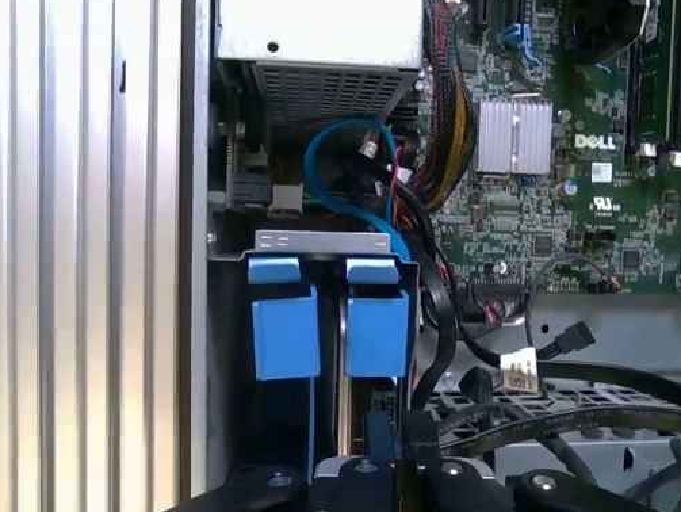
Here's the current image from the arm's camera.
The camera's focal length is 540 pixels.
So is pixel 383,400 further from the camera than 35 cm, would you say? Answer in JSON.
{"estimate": false}
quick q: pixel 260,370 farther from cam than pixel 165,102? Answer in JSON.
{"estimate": false}
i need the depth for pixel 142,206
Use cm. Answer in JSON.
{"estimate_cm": 32.1}
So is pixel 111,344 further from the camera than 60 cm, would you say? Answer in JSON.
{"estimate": false}
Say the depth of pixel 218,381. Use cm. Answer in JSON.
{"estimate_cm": 20.8}
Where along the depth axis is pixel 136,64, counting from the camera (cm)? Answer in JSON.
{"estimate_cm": 31.8}
